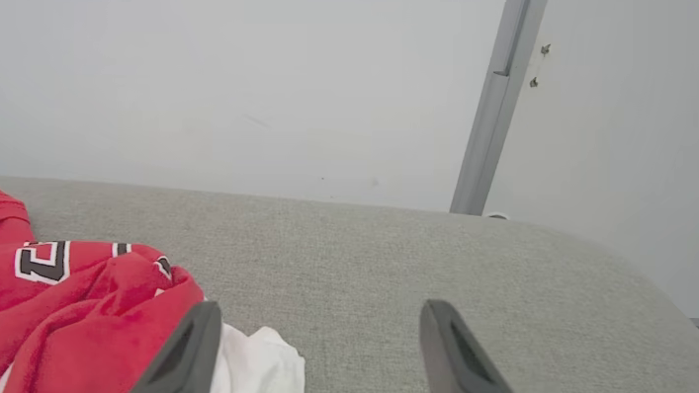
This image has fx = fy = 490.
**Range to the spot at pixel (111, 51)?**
~51.4 cm.

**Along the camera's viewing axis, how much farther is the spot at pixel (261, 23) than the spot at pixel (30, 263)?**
~31.5 cm.

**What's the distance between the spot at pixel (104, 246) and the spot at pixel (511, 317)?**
~24.4 cm.

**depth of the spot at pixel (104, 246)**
~22.8 cm.

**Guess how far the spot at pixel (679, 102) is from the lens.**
~64.1 cm.

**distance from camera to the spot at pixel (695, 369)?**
~30.4 cm.

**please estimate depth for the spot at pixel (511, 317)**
~31.3 cm.

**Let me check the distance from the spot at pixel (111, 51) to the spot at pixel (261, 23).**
~16.7 cm.

